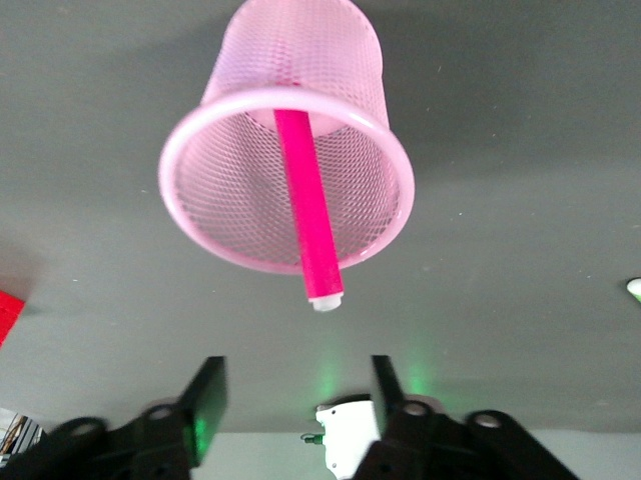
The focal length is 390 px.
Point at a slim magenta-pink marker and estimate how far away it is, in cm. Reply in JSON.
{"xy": [307, 214], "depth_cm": 15.5}
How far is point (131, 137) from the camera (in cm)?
23.6
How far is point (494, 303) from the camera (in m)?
0.384
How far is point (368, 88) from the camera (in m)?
0.140
